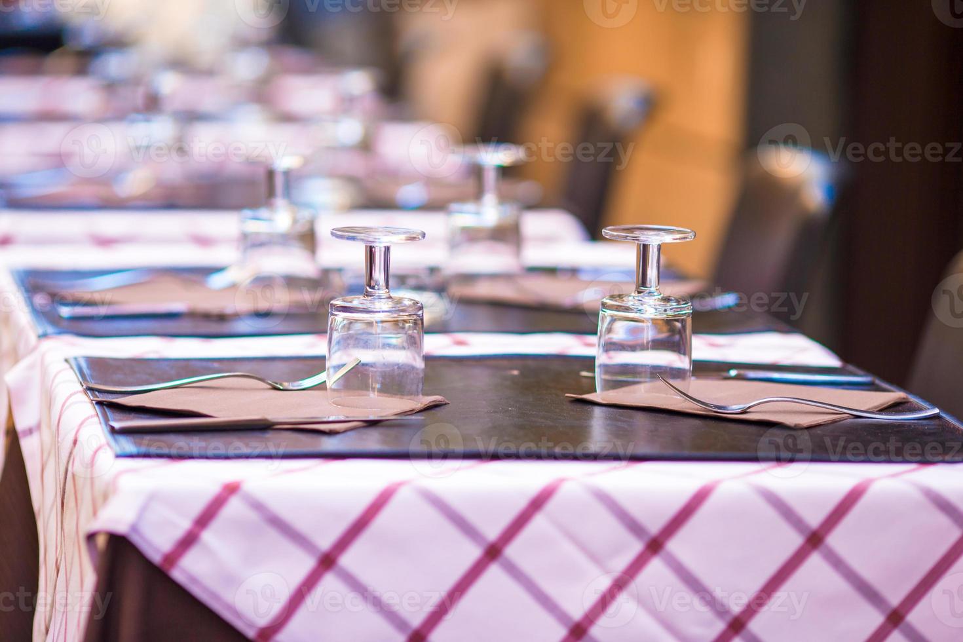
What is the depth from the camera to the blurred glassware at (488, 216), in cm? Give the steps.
Edge pixels: (488, 143), (483, 274)
True size across the line of sight ~ 11.5 cm
Size in the image = sqrt((488 - 483)**2 + (274 - 143)**2) = 131 px
Focal length ~ 3250 px
Depth = focal length * true size / size in the image = 3250 * 11.5 / 131 = 285.3 cm
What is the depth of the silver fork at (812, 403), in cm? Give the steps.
Edge pixels: (666, 385), (939, 415)
True size across the line of sight ~ 19.6 cm
Size in the image = sqrt((939 - 666)**2 + (415 - 385)**2) = 275 px
Depth = focal length * true size / size in the image = 3250 * 19.6 / 275 = 231.6 cm
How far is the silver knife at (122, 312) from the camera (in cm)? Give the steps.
Edge pixels: (56, 312), (188, 310)
True size across the line of sight ~ 10.8 cm
Size in the image = sqrt((188 - 56)**2 + (312 - 310)**2) = 132 px
Depth = focal length * true size / size in the image = 3250 * 10.8 / 132 = 265.9 cm
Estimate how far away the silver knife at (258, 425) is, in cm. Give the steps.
Edge pixels: (109, 429), (406, 417)
True size across the line of sight ~ 20.6 cm
Size in the image = sqrt((406 - 109)**2 + (429 - 417)**2) = 297 px
Depth = focal length * true size / size in the image = 3250 * 20.6 / 297 = 225.4 cm
